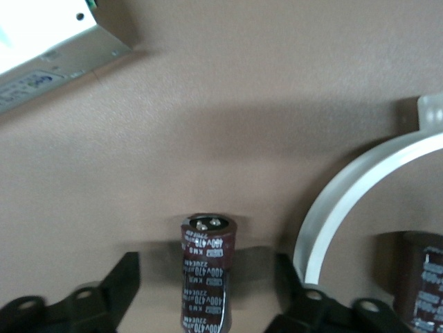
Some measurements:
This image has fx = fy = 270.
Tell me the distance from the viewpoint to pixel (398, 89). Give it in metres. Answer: 0.143 m
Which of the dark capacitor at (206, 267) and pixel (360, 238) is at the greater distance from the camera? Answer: pixel (360, 238)
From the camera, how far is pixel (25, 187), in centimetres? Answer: 15.6 cm
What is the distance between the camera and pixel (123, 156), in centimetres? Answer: 15.2 cm
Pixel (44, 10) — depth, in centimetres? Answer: 10.3 cm
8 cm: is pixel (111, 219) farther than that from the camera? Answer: yes
